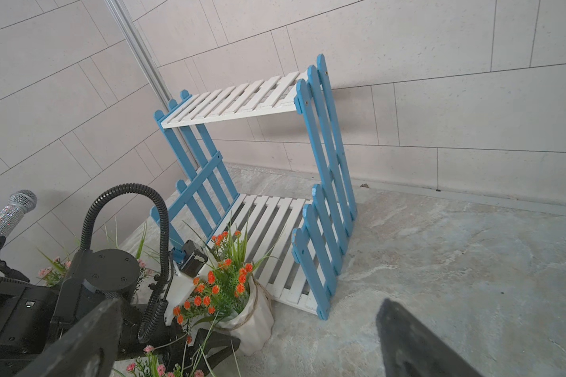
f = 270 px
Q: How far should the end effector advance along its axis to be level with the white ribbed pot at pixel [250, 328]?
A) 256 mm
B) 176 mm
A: B
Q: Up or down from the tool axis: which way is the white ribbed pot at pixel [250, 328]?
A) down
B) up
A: A
